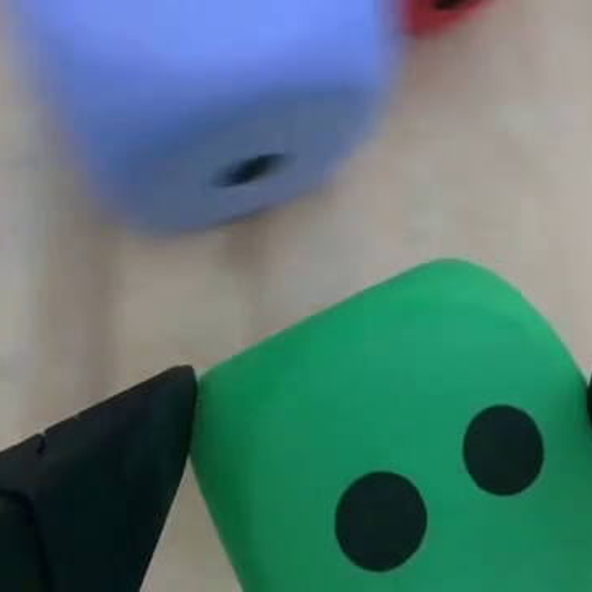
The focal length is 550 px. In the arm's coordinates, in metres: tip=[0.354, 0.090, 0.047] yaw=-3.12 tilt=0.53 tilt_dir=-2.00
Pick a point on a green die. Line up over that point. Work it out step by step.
Green die: at (407, 420)
Going straight down, the gripper lands at: (393, 401)
Offset right in the picture ≈ -0.001 m
Offset up in the picture ≈ -0.002 m
Picture right, in the arm's axes = (cos(yaw), sin(yaw)) = (cos(-3.12), sin(-3.12)) = (-1.000, -0.022)
Picture up, in the arm's axes = (-sin(yaw), cos(yaw)) = (0.022, -1.000)
Move = offset right × picture right + offset up × picture up = -0.001 × (-1.000, -0.022) + (-0.002) × (0.022, -1.000) = (0.001, 0.002) m
Target = tip + move = (0.354, 0.090) + (0.001, 0.002) = (0.355, 0.092) m
Distance to move = √(0.001² + 0.002²) = 0.002 m
Lined up before the move (within 0.02 m)? 0.002 < 0.02, so yes
